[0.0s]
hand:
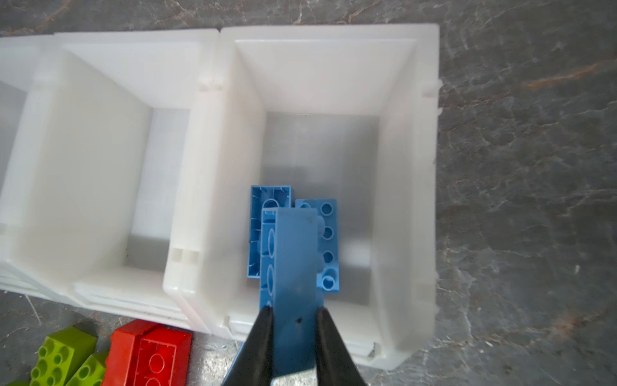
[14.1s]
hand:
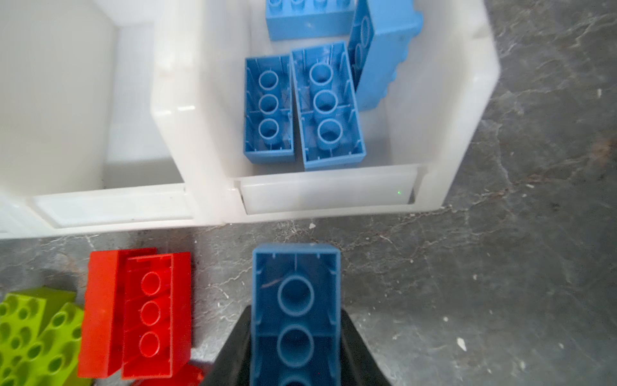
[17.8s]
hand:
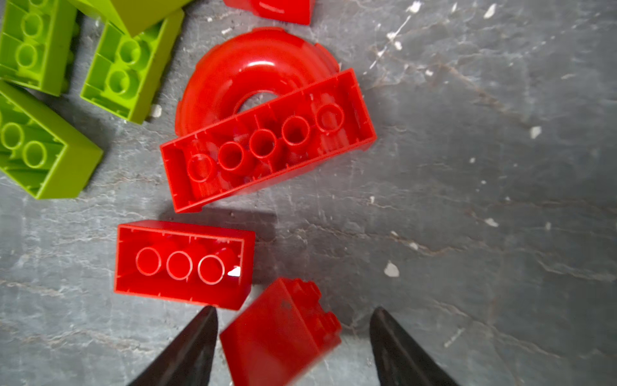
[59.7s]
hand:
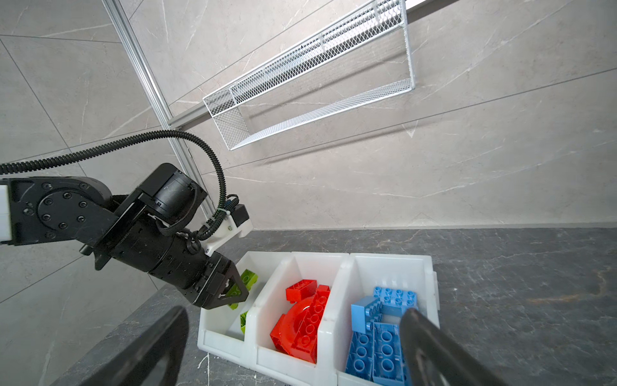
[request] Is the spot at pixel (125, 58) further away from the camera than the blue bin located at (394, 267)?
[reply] Yes.
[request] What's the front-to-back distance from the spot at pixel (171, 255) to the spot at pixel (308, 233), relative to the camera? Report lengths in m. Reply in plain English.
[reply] Something like 0.346 meters.
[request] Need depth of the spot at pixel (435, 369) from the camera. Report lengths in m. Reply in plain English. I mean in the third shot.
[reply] The spot at pixel (435, 369) sits about 0.061 meters away.
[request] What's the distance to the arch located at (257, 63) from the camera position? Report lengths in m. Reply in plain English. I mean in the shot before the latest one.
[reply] It's 0.109 meters away.
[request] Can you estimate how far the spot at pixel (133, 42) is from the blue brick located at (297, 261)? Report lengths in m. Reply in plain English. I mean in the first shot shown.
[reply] Looks like 0.162 meters.
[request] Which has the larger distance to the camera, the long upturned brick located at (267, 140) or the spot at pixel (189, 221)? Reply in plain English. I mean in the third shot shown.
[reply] My answer is the spot at pixel (189, 221).
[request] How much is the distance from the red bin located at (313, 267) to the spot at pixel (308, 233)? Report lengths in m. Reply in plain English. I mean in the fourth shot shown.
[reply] Looks like 0.221 meters.
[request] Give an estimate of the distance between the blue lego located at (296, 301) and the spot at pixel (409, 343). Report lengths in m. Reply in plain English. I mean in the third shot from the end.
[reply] Around 0.102 meters, point to point.
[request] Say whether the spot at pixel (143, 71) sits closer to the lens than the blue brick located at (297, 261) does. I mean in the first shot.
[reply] No.
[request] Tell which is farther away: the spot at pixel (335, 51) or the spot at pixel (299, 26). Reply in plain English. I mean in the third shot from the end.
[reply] The spot at pixel (299, 26) is the more distant one.
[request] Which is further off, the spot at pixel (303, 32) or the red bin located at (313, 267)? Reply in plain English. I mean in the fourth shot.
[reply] The spot at pixel (303, 32) is more distant.
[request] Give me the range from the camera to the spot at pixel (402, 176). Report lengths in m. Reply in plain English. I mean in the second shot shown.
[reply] It's roughly 0.106 meters from the lens.
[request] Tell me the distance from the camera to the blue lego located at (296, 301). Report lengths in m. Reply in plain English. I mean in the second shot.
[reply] Depth: 0.078 meters.
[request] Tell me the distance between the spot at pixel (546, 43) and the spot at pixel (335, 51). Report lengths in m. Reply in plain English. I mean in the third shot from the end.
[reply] About 0.161 meters, straight-line.
